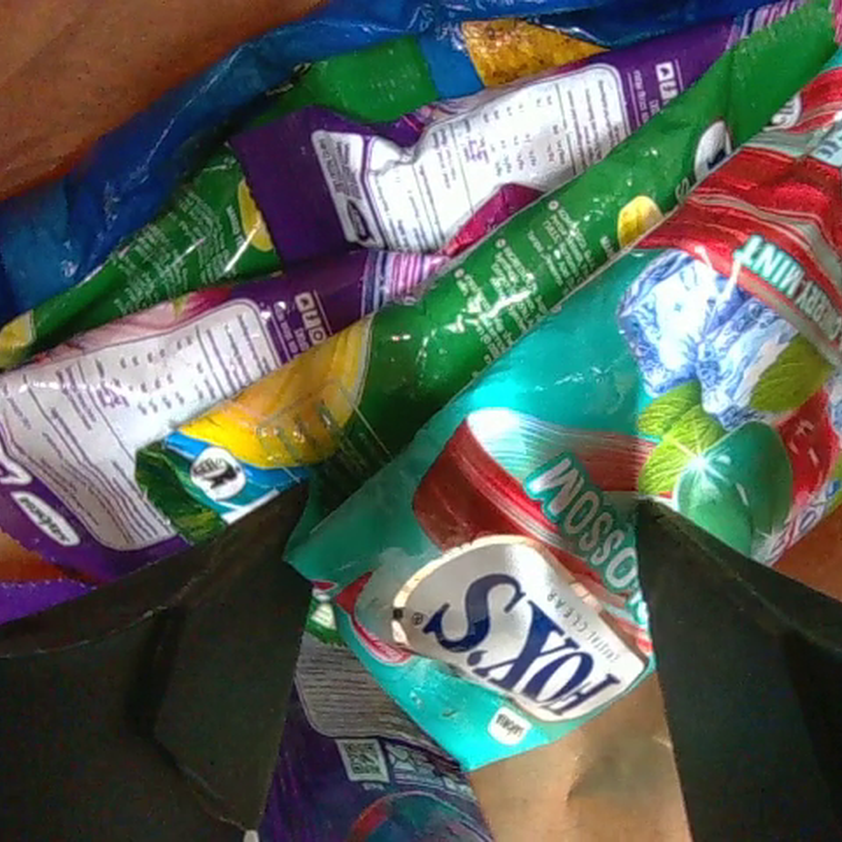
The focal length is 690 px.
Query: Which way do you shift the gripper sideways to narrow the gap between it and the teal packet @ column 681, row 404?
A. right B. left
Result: A
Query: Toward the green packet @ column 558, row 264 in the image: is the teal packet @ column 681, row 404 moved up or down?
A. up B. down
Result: A
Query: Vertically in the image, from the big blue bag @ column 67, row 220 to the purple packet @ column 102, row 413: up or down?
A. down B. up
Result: A
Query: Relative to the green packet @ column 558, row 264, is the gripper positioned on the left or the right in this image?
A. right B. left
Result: B
